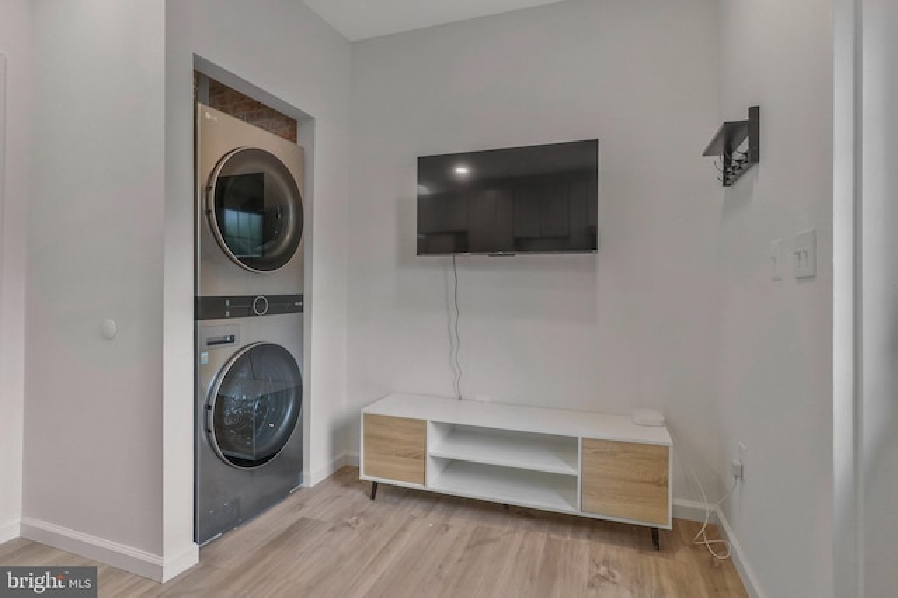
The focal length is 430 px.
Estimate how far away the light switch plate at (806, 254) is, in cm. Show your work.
Opposite edges: (804, 230), (804, 279)
True size ≈ 13.4 cm
Apparent size = 279 − 230 = 49 px
Depth = focal length × true size / apparent size = 430 × 13.4 / 49 = 117.6 cm
